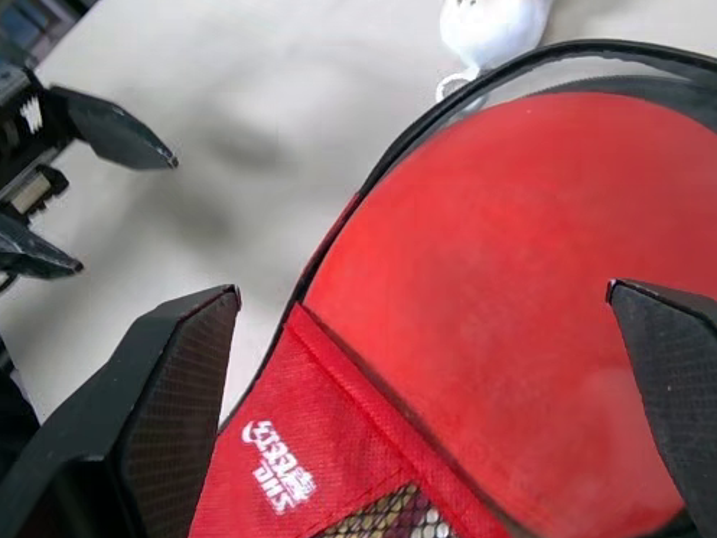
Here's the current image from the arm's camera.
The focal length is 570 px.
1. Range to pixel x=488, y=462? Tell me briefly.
Around 0.157 meters.
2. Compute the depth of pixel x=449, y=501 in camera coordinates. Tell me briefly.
Close to 0.158 meters.
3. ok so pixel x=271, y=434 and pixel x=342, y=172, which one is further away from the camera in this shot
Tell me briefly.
pixel x=342, y=172
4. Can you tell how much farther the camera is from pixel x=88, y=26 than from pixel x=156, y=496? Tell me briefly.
The gap is 0.466 meters.
